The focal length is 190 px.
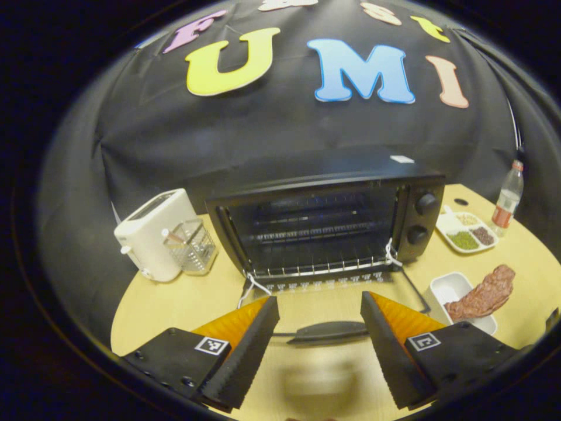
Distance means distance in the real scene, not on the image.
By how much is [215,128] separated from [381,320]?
0.63m

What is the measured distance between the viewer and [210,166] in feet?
1.89

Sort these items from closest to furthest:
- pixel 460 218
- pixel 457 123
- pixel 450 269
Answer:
pixel 450 269 → pixel 460 218 → pixel 457 123

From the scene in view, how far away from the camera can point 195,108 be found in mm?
479

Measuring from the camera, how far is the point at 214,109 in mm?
481

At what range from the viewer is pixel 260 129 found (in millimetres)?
514

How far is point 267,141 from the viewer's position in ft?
1.74

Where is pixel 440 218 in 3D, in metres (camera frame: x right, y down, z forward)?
(0.394, 0.021, 0.340)

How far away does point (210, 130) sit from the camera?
51.7 cm

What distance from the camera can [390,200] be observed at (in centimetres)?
24.4

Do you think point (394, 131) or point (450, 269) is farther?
point (394, 131)

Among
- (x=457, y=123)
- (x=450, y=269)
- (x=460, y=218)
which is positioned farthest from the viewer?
(x=457, y=123)

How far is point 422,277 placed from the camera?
0.23 metres

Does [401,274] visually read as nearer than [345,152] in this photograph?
Yes

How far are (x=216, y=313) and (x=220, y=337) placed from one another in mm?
256

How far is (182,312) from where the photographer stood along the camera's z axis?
287mm

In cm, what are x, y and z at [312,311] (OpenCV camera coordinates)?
(4.2, 17.5, 24.3)

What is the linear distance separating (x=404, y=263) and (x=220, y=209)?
1.087ft

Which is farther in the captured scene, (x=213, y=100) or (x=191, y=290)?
(x=213, y=100)

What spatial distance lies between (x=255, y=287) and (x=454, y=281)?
1.148 ft

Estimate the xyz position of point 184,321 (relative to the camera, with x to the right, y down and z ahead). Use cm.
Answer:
(-19.9, 23.4, 26.5)

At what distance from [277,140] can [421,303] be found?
0.57 m

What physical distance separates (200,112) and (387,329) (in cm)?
68.1
